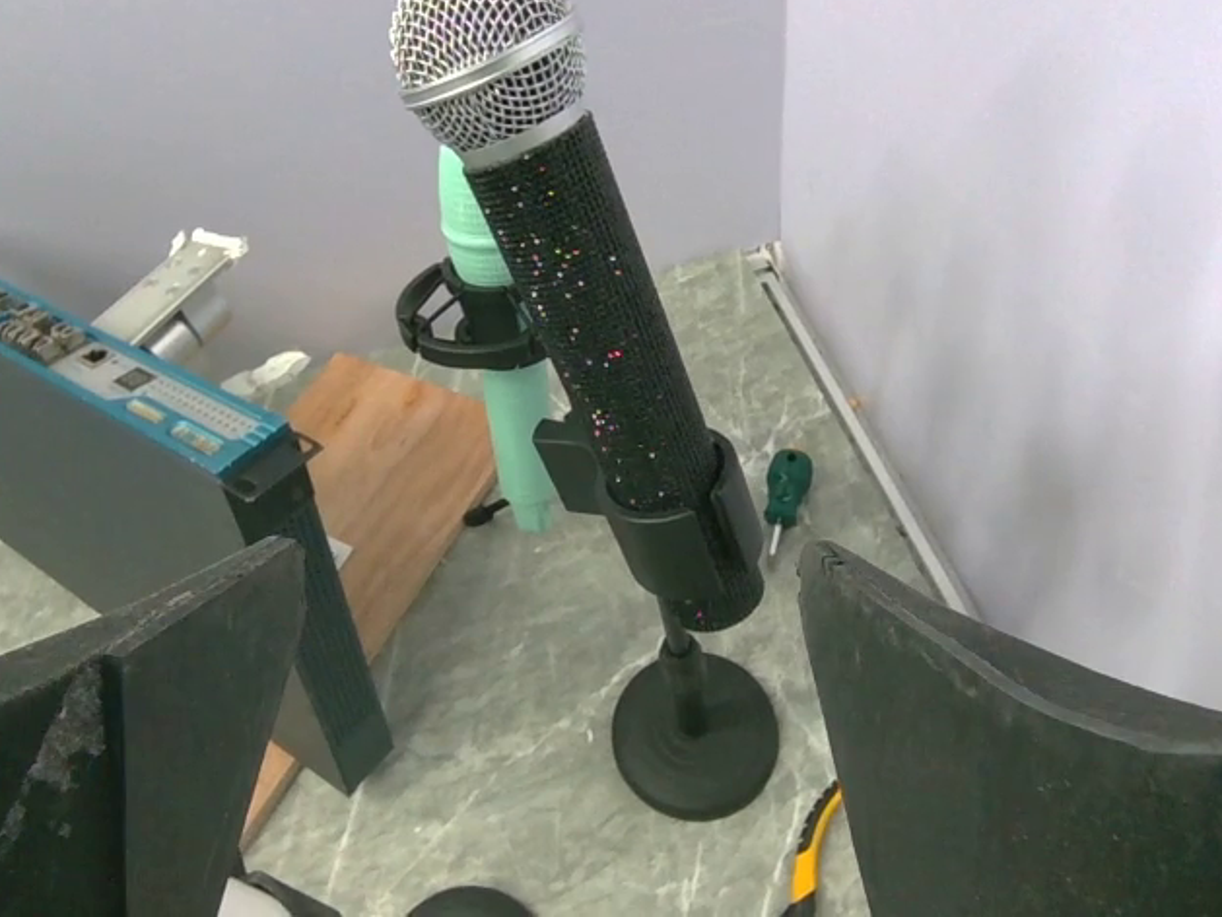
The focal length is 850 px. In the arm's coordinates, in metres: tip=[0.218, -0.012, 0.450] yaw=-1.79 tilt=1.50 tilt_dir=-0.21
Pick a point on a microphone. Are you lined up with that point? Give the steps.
Microphone: pixel (484, 37)
Where the gripper would land if lowered straight down: (696, 910)
Error right in the image ≈ -0.012 m
Error up in the image ≈ 0.122 m
Image right, in the arm's axes = (cos(yaw), sin(yaw)) = (cos(-1.79), sin(-1.79)) = (-0.217, -0.976)
Image up, in the arm's axes = (-sin(yaw), cos(yaw)) = (0.976, -0.217)
Move = error right × image right + error up × image up = -0.012 × (-0.217, -0.976) + 0.122 × (0.976, -0.217) = (0.122, -0.015) m
Goal = tip + move = (0.218, -0.012) + (0.122, -0.015) = (0.340, -0.027) m
Length of the move = √(0.122² + (-0.015)²) = 0.123 m
Lined up (within 0.02 m)? 0.123 ≥ 0.02, so no
